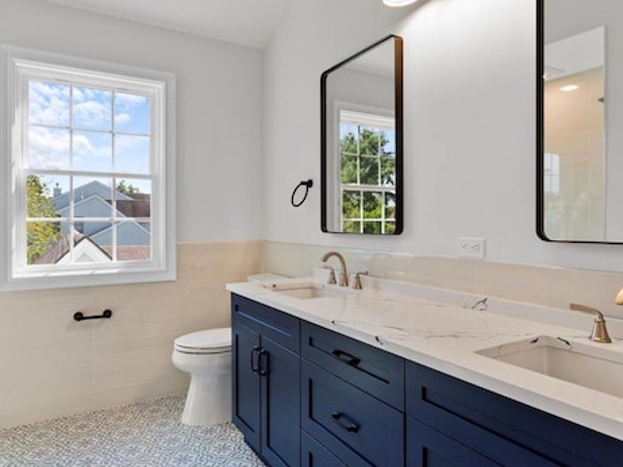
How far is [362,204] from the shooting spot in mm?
2333

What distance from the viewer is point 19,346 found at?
2.45m

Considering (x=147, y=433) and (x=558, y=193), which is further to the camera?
(x=147, y=433)

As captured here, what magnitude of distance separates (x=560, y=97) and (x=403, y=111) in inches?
29.3

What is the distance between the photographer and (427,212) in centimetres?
199

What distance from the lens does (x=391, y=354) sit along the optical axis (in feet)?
4.33

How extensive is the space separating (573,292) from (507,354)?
378 millimetres

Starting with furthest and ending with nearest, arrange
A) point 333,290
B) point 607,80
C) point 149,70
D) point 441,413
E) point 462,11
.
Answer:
1. point 149,70
2. point 333,290
3. point 462,11
4. point 607,80
5. point 441,413

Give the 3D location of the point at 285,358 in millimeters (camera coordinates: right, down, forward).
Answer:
(-118, 552, 1871)

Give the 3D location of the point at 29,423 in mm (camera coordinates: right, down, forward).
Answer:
(-1727, 1159, 2479)

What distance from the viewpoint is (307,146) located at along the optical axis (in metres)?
2.77

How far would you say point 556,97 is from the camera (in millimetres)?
1503

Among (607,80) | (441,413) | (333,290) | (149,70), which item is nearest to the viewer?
(441,413)

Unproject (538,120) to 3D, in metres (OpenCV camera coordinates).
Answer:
(0.80, -0.40, 1.55)

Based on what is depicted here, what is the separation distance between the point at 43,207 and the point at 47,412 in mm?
1287

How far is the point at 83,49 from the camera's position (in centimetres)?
260

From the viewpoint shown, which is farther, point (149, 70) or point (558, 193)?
point (149, 70)

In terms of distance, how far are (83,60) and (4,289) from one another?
1.50 meters

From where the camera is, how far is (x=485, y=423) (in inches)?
41.6

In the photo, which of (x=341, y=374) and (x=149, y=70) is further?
(x=149, y=70)

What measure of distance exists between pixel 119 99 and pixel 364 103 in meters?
1.71

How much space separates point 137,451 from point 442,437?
1812mm

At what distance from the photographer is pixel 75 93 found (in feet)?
8.75
